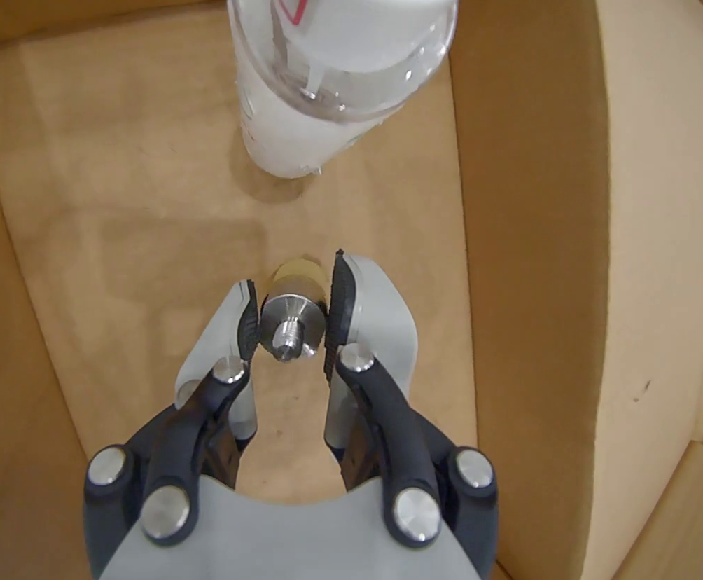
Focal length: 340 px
**What's the range from the camera to point x=518, y=501?**
18.4 centimetres

**Tell me how far it is between the silver fitting seen at x=286, y=326 and point x=127, y=487.**
5.9 centimetres

**In terms of distance to the camera, which is greater: point x=512, y=359 or point x=576, y=137?**
point x=512, y=359

**Depth of the silver fitting seen at x=286, y=326 from the viewer?**
10.7 centimetres

**Q: distance between point x=512, y=359 and point x=576, y=137?**
9.8 centimetres

**camera distance: point x=127, y=487 less than point x=294, y=330?**
yes

